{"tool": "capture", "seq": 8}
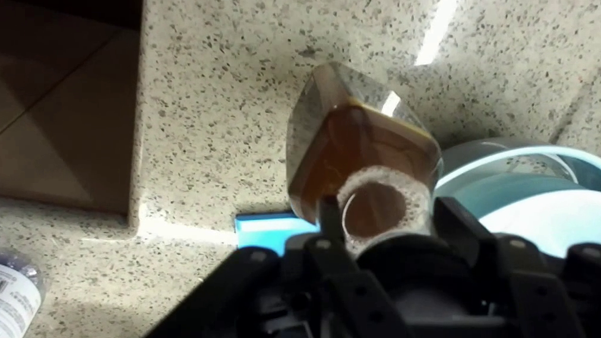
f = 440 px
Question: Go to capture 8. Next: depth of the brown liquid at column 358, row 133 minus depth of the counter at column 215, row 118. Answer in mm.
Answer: About -172mm

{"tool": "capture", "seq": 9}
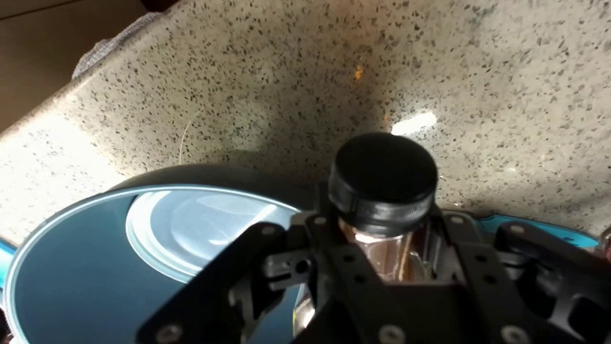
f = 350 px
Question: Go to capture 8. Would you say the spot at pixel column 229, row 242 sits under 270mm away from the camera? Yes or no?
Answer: No

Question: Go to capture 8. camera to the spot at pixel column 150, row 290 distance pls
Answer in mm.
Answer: About 446mm

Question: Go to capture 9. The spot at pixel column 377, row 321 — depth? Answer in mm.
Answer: About 73mm

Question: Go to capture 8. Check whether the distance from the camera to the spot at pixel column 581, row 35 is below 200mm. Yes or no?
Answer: No

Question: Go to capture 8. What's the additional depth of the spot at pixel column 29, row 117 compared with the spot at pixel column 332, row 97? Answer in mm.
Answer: About 368mm

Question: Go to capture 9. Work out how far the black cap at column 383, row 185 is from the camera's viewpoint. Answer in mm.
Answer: About 126mm

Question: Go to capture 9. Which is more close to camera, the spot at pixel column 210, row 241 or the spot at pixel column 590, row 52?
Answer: The spot at pixel column 590, row 52

